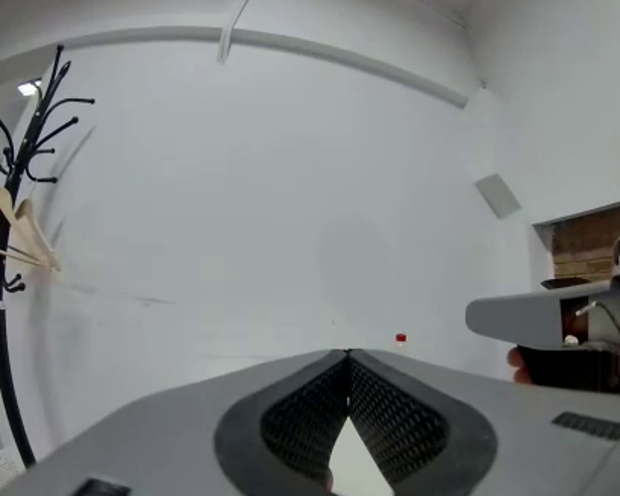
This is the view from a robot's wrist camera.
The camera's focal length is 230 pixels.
Estimate the camera's range to the surface at (419, 417).
Answer:
61 millimetres.
Please tell me the depth of the surface at (541, 197) as seen from the camera.
Answer:
719 millimetres.
Compute the depth of the surface at (460, 273) in camera coordinates.
Answer:
850 millimetres.
The surface at (488, 204) to the surface at (419, 417), how far?
Answer:
1254 millimetres.
Say the depth of the surface at (435, 113).
Answer:
959 millimetres.
What's the camera's distance to the surface at (544, 129)?
Answer:
666 millimetres.
I'd like the distance from the camera to the surface at (452, 193).
Answer:
901 millimetres.
